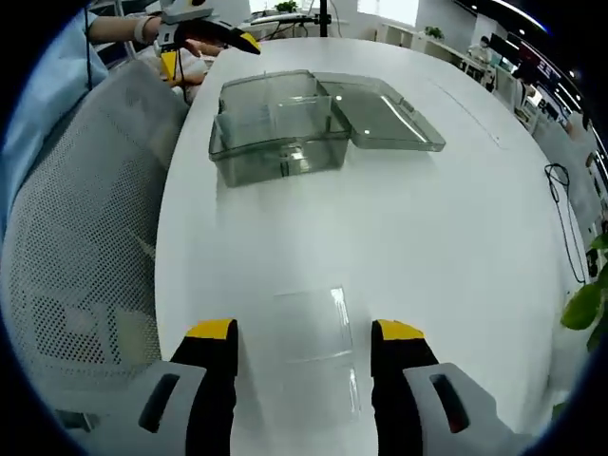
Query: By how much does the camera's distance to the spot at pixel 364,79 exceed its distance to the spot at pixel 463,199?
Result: 5.4 cm
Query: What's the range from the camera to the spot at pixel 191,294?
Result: 13.5 cm
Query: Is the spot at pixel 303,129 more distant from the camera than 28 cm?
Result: no
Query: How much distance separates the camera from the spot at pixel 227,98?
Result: 20.7 cm
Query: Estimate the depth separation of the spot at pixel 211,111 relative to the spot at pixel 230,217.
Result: 8.1 cm
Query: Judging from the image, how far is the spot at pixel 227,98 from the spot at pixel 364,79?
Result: 19.8 cm
